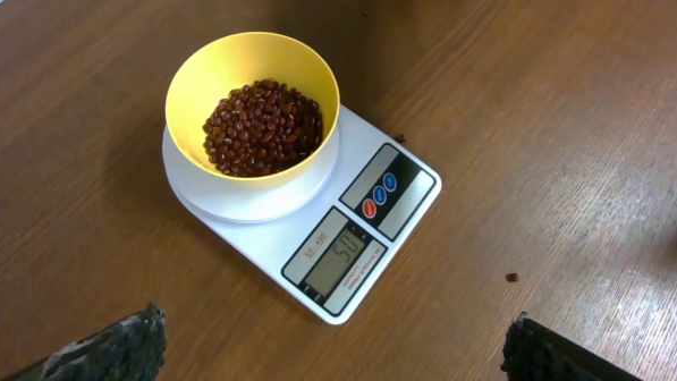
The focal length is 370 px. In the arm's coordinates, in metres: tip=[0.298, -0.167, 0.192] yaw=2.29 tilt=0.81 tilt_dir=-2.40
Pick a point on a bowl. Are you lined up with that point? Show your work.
Bowl: at (247, 57)
Going straight down, the gripper lands at: (342, 337)
Offset right in the image ≈ -0.076 m
Offset up in the image ≈ 0.205 m
Image right, in the arm's axes = (cos(yaw), sin(yaw)) = (cos(2.29), sin(2.29)) = (-0.659, 0.752)
Image up, in the arm's axes = (-sin(yaw), cos(yaw)) = (-0.752, -0.659)
Move = offset right × image right + offset up × image up = -0.076 × (-0.659, 0.752) + 0.205 × (-0.752, -0.659) = (-0.104, -0.192) m
Goal = tip + move = (0.298, -0.167) + (-0.104, -0.192) = (0.194, -0.359) m
Distance to move = √((-0.104)² + (-0.192)²) = 0.218 m
Lined up (within 0.02 m)? 0.218 ≥ 0.02, so no
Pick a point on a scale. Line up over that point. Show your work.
Scale: at (321, 228)
Going straight down, the gripper lands at: (342, 337)
Offset right in the image ≈ -0.017 m
Offset up in the image ≈ 0.081 m
Image right, in the arm's axes = (cos(yaw), sin(yaw)) = (cos(2.29), sin(2.29)) = (-0.659, 0.752)
Image up, in the arm's axes = (-sin(yaw), cos(yaw)) = (-0.752, -0.659)
Move = offset right × image right + offset up × image up = -0.017 × (-0.659, 0.752) + 0.081 × (-0.752, -0.659) = (-0.050, -0.066) m
Goal = tip + move = (0.298, -0.167) + (-0.050, -0.066) = (0.248, -0.233) m
Distance to move = √((-0.050)² + (-0.066)²) = 0.083 m
Lined up before moving (within 0.02 m)? 0.083 ≥ 0.02, so no
